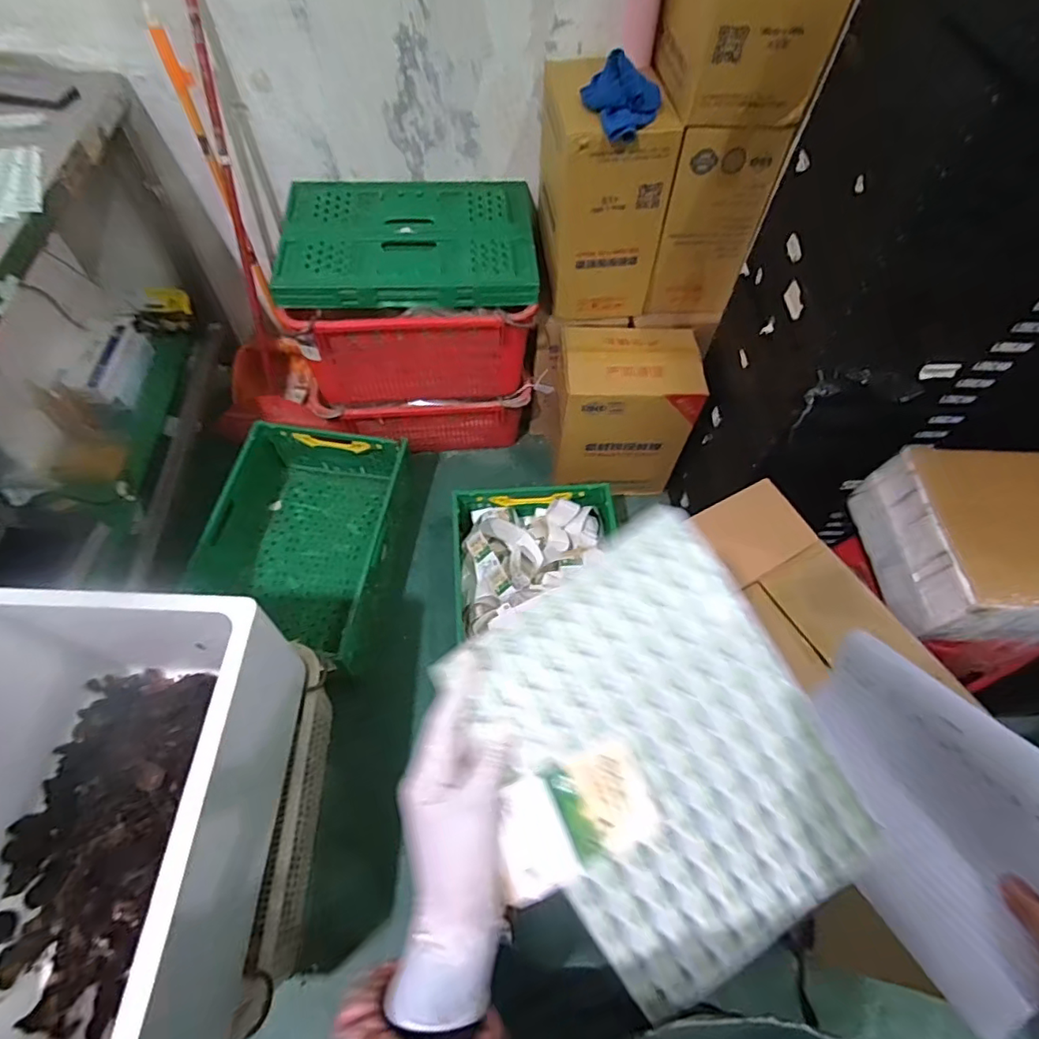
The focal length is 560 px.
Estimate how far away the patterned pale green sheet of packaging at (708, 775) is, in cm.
37.3
